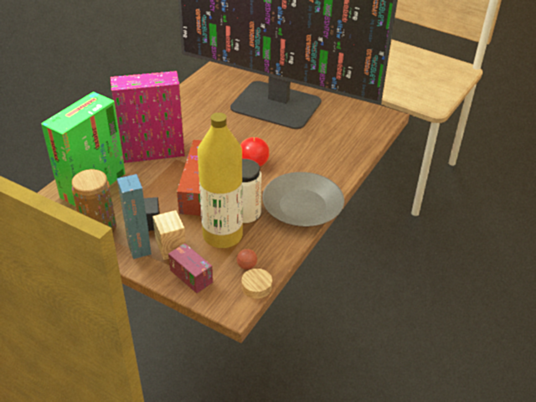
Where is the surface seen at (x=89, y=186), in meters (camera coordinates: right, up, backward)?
(-0.367, 0.030, -1.373)

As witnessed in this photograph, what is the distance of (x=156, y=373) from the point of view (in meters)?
2.03

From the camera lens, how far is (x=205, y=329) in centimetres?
215.5

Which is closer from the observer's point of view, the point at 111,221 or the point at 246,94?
the point at 111,221

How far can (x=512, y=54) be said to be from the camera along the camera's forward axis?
3.54 m

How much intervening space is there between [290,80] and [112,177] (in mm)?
542

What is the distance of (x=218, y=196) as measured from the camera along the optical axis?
134.7cm

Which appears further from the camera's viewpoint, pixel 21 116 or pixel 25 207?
pixel 21 116

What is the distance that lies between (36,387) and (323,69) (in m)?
1.03

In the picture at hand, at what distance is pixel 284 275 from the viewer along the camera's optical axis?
4.558 ft

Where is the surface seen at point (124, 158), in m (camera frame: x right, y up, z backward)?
(-0.354, 0.104, -1.650)

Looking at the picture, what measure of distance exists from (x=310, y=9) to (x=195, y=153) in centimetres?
45.3

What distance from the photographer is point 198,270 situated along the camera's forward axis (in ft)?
4.35

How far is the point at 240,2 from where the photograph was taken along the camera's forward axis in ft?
5.59

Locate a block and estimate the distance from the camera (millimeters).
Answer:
(168,232), 1370 millimeters

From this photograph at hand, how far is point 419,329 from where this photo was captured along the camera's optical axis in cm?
217.2

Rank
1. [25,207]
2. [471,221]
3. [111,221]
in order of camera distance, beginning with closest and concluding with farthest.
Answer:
[25,207]
[111,221]
[471,221]

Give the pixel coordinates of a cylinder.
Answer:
(256, 283)

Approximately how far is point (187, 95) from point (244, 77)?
0.19 m
